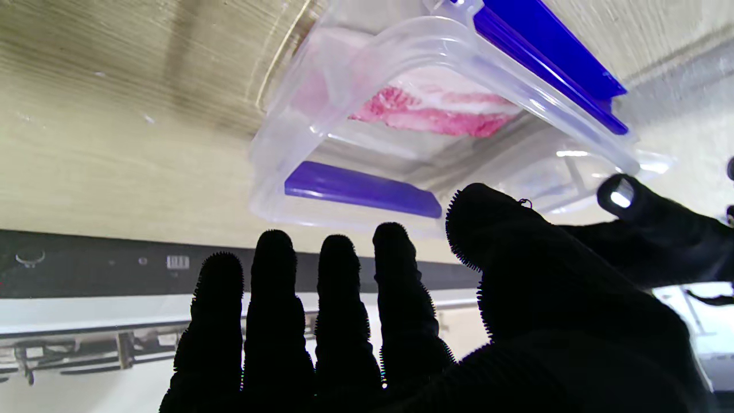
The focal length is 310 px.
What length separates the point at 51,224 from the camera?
1.029ft

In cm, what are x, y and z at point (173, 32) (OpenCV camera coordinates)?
(-8.3, -8.0, 14.1)

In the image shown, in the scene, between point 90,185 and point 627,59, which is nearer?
point 627,59

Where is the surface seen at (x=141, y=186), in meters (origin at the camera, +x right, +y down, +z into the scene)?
(-0.181, -0.019, 0.265)

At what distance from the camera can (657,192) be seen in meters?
0.441

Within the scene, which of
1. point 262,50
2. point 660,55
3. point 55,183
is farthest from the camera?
point 55,183

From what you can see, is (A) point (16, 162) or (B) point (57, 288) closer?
(A) point (16, 162)

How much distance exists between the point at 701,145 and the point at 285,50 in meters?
0.421

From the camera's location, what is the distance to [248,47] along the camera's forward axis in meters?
0.153

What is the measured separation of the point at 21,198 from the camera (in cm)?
26.0

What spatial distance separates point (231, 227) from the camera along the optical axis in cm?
38.0

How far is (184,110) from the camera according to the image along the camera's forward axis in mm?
187

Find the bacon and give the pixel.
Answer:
(436, 112)

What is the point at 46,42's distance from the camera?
0.450 feet

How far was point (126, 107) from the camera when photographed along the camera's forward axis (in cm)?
17.9

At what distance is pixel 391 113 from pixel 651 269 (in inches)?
7.94

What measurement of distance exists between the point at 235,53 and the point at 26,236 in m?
0.345

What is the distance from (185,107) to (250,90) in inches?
1.66
